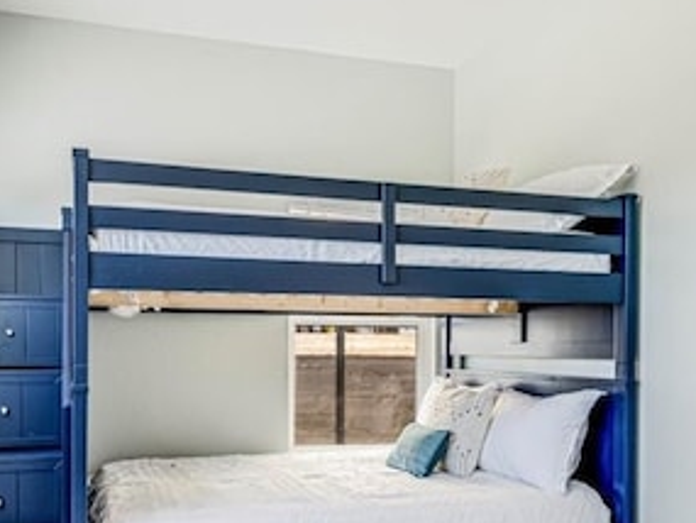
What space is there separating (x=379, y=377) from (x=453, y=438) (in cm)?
113

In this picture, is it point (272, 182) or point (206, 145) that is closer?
point (272, 182)

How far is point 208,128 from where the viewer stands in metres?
3.79

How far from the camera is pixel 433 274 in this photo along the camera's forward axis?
8.30 ft

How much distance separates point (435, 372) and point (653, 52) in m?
1.96

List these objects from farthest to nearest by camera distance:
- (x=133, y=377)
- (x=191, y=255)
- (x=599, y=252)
(x=133, y=377)
(x=599, y=252)
(x=191, y=255)

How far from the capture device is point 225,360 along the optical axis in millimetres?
3693

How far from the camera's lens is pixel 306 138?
13.2 ft

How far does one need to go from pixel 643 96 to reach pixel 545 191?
0.49 metres

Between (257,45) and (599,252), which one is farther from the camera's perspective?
(257,45)

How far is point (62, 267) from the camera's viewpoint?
9.76ft

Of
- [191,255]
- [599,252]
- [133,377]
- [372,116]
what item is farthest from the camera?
[372,116]

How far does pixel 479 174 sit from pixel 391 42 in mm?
866

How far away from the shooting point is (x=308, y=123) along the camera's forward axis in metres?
4.02

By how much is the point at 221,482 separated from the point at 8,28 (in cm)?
242

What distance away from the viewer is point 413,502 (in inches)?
96.3

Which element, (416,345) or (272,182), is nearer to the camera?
(272,182)

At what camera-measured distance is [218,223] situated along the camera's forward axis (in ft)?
7.48

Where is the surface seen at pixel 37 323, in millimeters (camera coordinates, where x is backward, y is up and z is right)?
(-2723, -249, -1218)

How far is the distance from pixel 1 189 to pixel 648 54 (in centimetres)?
287

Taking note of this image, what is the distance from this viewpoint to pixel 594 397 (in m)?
2.75

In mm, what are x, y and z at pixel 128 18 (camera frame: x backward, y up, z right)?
(-3602, 1151, -1072)

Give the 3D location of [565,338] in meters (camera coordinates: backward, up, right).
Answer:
(-3.16, -0.35, 0.94)
